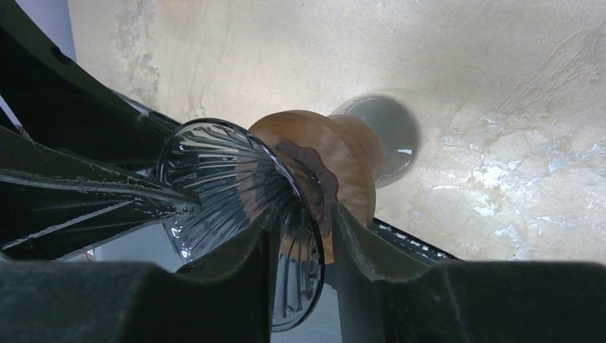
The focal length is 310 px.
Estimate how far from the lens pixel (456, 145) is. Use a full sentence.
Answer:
In camera coordinates, pixel (456, 145) has a depth of 26.8 centimeters.
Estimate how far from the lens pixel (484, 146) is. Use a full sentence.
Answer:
In camera coordinates, pixel (484, 146) has a depth of 25.7 centimeters.
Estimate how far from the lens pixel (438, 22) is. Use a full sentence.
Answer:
In camera coordinates, pixel (438, 22) has a depth of 24.7 centimeters.
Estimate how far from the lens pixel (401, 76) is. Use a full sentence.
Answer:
In camera coordinates, pixel (401, 76) has a depth of 27.6 centimeters.
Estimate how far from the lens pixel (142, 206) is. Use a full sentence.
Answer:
In camera coordinates, pixel (142, 206) has a depth of 14.5 centimeters.
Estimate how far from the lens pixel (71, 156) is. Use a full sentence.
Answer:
In camera coordinates, pixel (71, 156) has a depth of 11.9 centimeters.
